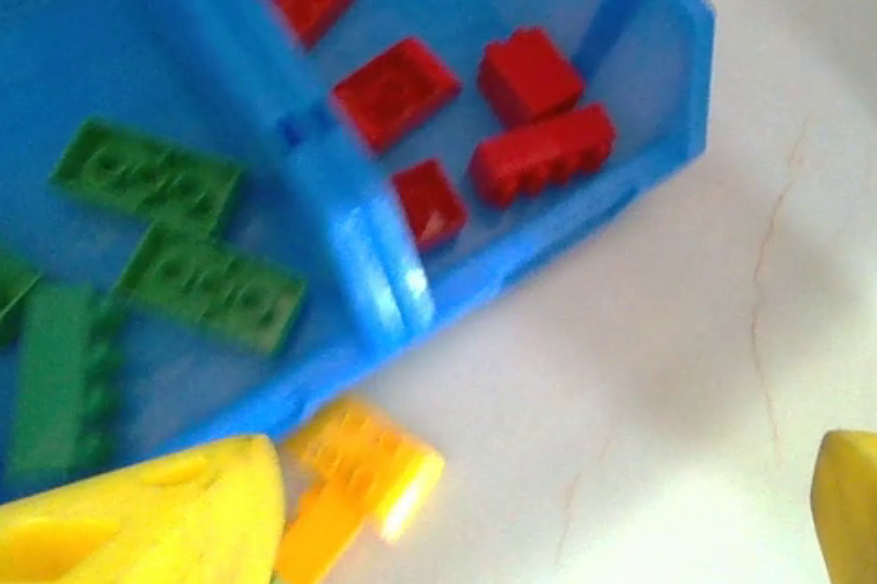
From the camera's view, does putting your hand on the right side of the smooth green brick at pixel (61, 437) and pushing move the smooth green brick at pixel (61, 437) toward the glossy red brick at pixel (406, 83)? no
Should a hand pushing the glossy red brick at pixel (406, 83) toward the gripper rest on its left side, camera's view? yes
